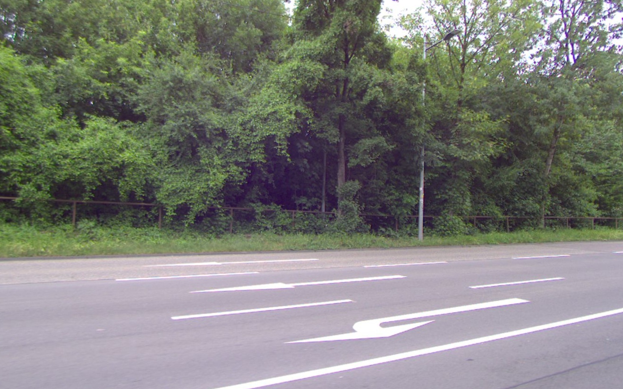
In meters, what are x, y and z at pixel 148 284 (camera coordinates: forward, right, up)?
(7.81, -2.87, -1.51)

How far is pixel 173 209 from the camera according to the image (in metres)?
14.5

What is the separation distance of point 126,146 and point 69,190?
2125mm

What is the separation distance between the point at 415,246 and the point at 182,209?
26.9ft

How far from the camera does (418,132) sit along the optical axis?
1789cm

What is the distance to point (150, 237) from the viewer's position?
13295 mm

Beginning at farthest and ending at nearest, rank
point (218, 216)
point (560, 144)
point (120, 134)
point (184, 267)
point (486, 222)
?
point (560, 144) → point (486, 222) → point (218, 216) → point (120, 134) → point (184, 267)

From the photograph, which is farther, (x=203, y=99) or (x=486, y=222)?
(x=486, y=222)

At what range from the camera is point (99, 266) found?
9297 mm

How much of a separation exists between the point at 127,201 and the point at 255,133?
4613 millimetres

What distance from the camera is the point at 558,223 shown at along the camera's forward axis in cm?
2664

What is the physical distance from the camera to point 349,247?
15727 mm

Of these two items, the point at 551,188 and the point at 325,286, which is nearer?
the point at 325,286

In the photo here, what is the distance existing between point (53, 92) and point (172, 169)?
538 centimetres

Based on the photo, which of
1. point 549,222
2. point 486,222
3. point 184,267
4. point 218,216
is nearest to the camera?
point 184,267

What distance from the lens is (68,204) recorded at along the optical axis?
13.1 meters

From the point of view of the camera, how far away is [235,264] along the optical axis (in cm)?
1059

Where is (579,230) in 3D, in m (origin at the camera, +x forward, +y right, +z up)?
(24.76, 13.26, -1.77)

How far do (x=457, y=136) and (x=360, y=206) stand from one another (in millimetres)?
5345

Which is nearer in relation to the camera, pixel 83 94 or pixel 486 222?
pixel 83 94

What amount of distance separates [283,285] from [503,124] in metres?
18.1

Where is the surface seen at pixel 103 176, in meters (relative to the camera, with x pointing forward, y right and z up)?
(13.41, -6.31, 0.54)

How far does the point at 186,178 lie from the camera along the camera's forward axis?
14459 mm
